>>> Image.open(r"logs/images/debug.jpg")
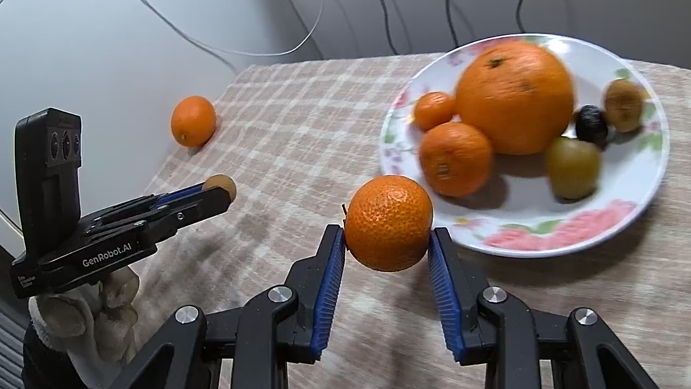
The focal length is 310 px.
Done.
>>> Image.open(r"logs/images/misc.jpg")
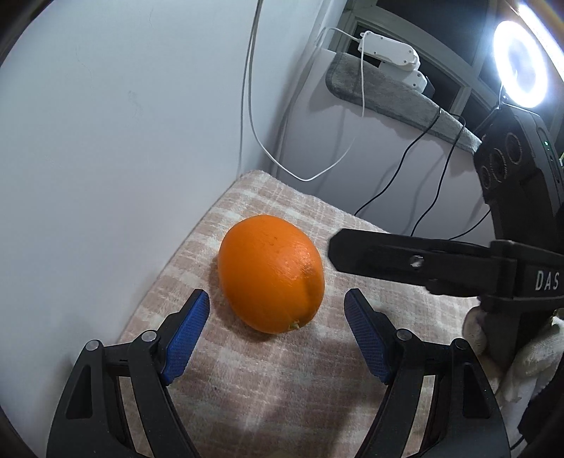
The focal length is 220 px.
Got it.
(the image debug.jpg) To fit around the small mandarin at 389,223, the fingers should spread 3.2 centimetres.
